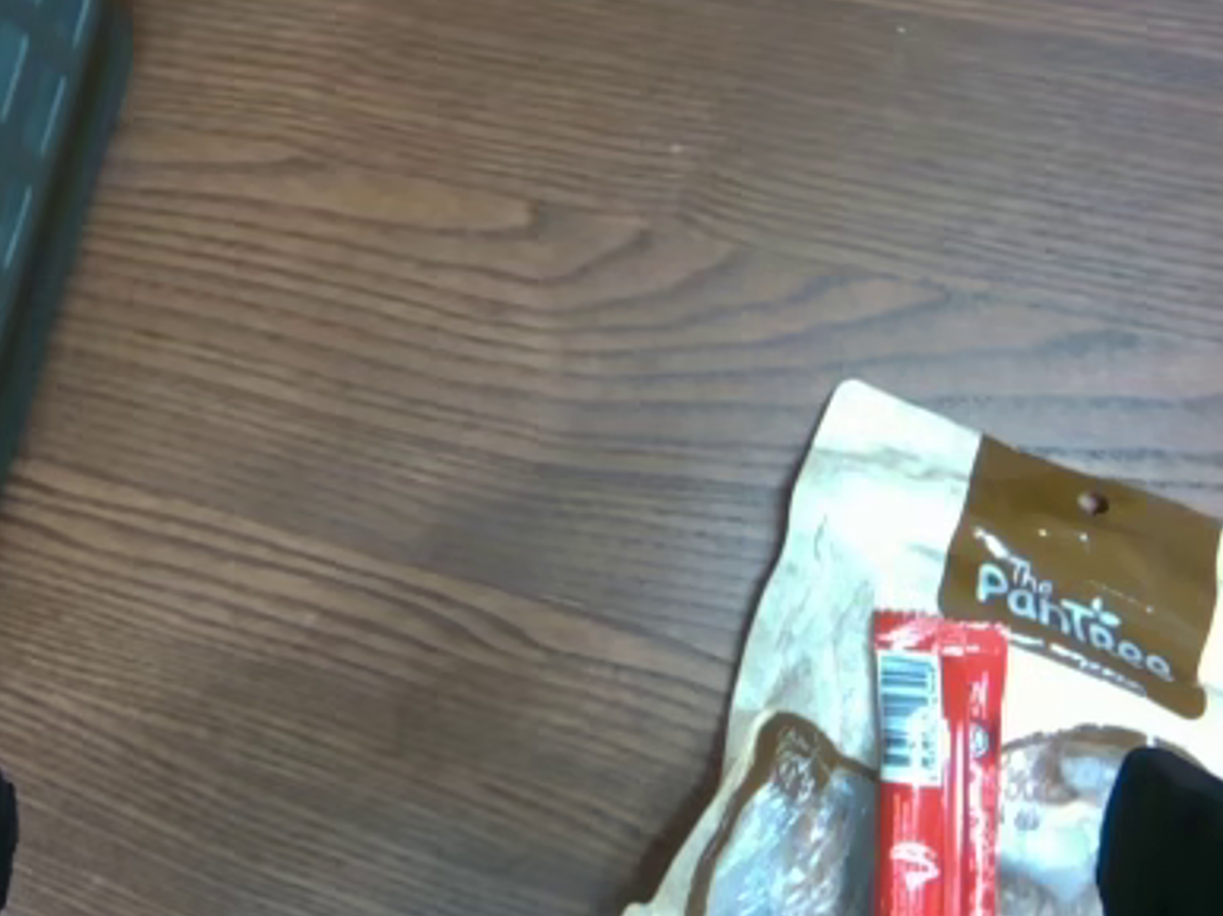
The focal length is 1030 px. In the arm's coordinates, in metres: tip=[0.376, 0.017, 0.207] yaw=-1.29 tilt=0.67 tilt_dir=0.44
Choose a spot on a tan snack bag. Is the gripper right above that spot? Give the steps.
Tan snack bag: pixel (1189, 641)
Going straight down, the gripper lands at: (626, 708)
Gap right in the picture: about 0.149 m
Gap up in the picture: about 0.020 m
Picture right, in the arm's axes = (cos(yaw), sin(yaw)) = (cos(-1.29), sin(-1.29)) = (0.277, -0.961)
Picture up, in the arm's axes = (-sin(yaw), cos(yaw)) = (0.961, 0.277)
Move = gap right * picture right + gap up * picture up = 0.149 * (0.277, -0.961) + 0.020 * (0.961, 0.277) = (0.060, -0.138) m
Target = tip + move = (0.376, 0.017) + (0.060, -0.138) = (0.436, -0.121) m
Distance to move = sqrt(0.060^2 + (-0.138)^2) = 0.150 m
Lined up (within 0.02 m)? 0.150 >= 0.02, so no
